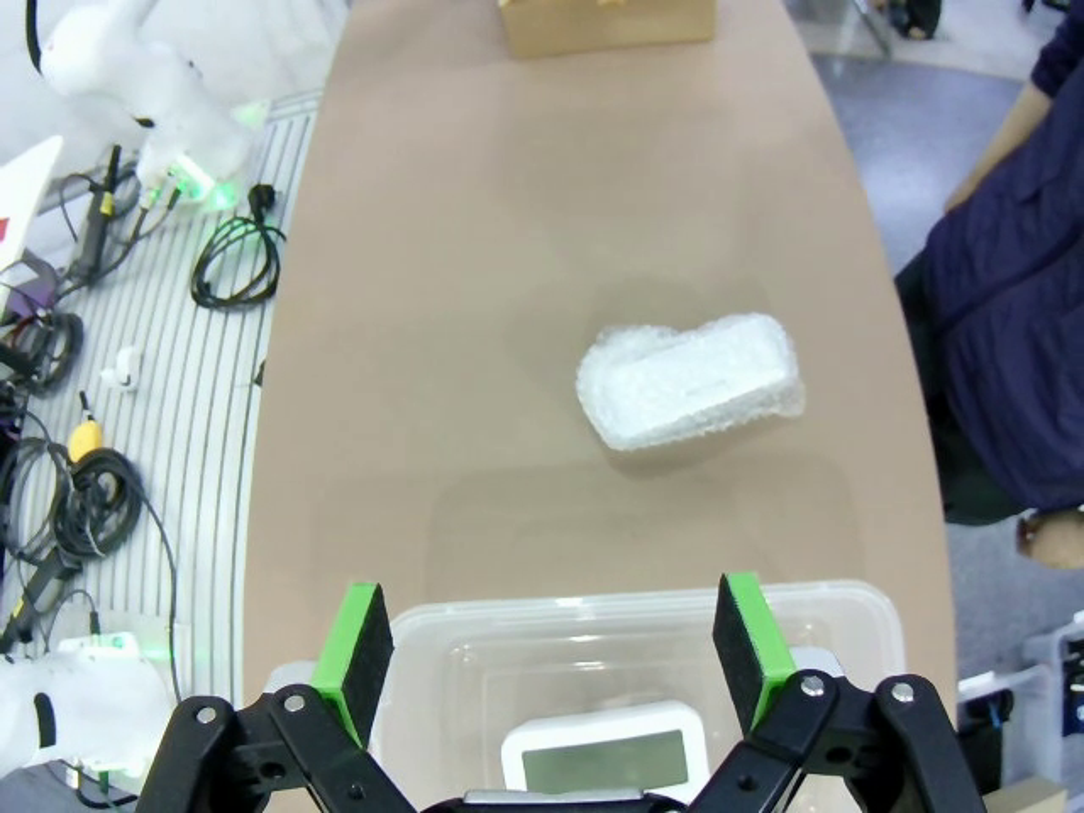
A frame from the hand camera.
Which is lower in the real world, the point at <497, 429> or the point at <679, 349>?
It's the point at <497, 429>.
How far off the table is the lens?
The camera is at 47.2 cm.
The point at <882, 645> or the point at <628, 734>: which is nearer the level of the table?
It's the point at <628, 734>.
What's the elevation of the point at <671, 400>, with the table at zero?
It's 8.0 cm up.
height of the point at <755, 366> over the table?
It's 8.1 cm up.
